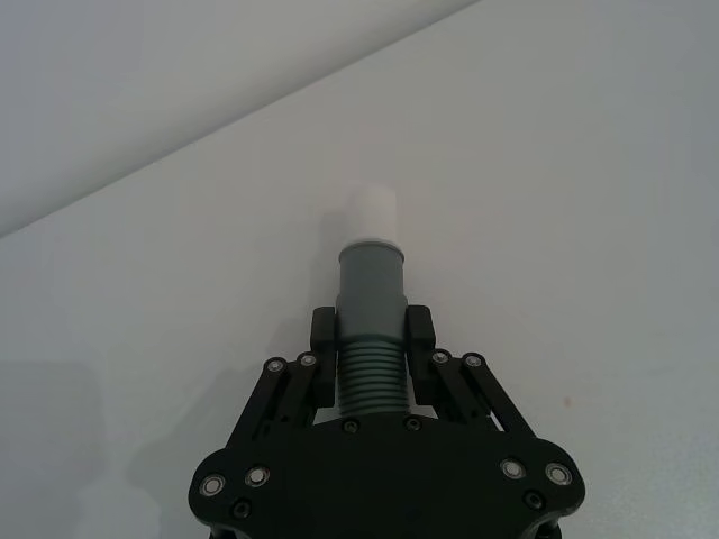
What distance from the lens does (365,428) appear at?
0.111m

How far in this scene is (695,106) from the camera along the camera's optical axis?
0.248 metres

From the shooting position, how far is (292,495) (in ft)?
0.310

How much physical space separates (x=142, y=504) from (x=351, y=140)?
0.214 metres

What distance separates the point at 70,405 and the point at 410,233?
0.189 meters

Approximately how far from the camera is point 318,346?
6.03 inches

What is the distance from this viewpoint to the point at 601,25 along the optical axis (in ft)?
0.937

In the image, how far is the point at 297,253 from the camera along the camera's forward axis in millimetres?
238

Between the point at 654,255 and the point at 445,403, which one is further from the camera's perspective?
the point at 654,255

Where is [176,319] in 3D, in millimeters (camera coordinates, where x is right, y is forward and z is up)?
(-94, 229, -25)

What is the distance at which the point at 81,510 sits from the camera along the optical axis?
18.8 centimetres

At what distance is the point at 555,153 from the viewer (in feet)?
0.776

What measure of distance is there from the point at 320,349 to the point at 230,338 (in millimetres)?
83

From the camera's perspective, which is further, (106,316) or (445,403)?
(106,316)

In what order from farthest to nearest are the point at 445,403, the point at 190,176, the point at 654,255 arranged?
the point at 190,176 > the point at 654,255 > the point at 445,403

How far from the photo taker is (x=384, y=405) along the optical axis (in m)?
0.145

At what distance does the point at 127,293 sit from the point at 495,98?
0.788ft

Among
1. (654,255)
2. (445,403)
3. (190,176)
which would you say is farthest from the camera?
(190,176)

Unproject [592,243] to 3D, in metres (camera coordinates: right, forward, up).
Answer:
(0.110, 0.207, 0.013)

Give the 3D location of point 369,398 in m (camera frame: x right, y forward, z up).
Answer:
(0.003, 0.146, -0.042)

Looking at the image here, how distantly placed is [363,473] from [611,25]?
323 mm

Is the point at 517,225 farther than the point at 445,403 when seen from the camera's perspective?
Yes

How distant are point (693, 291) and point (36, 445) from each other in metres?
0.305
